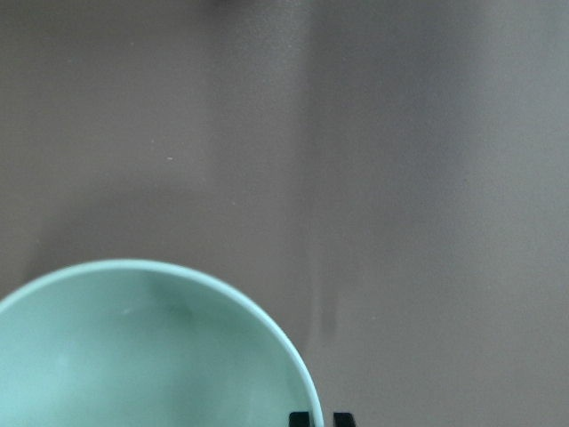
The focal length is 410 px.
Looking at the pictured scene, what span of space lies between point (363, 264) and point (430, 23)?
0.12 m

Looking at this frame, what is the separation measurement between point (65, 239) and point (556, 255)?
23.2 cm

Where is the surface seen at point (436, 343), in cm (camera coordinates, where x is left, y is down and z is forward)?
(-7.3, 6.4, 19.9)

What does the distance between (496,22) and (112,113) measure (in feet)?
0.60

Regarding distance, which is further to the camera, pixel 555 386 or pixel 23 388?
pixel 555 386

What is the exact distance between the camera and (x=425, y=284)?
0.645 feet

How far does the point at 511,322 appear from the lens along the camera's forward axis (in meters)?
0.20

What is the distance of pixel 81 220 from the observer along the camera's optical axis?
18.9 centimetres

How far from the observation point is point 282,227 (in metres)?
0.19

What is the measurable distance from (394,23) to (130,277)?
0.541 ft

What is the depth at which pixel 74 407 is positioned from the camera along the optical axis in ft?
0.60

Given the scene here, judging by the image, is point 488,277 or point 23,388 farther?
point 488,277

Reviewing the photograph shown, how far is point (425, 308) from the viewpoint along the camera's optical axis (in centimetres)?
19.7

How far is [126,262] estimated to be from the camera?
0.18 meters

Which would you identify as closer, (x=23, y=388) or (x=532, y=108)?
(x=23, y=388)

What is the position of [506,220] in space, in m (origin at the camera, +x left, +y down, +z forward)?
(-0.105, 0.004, 0.196)

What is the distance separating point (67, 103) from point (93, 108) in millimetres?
12

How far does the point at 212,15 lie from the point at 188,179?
0.07m

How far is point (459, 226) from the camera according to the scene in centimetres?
19.5

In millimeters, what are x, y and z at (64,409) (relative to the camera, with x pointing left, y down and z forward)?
(97, 87, 180)

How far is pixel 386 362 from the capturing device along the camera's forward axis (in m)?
0.20
